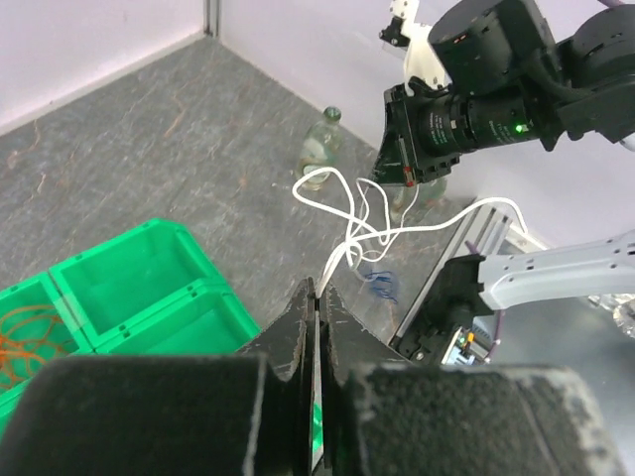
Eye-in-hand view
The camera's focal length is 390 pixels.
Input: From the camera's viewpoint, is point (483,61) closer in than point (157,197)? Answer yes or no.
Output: yes
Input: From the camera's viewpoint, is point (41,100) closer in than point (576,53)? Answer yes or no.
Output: no
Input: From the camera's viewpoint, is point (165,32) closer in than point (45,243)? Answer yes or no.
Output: no
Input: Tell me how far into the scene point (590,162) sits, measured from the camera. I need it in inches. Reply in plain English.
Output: The camera sees point (590,162) at a depth of 25.9 in.
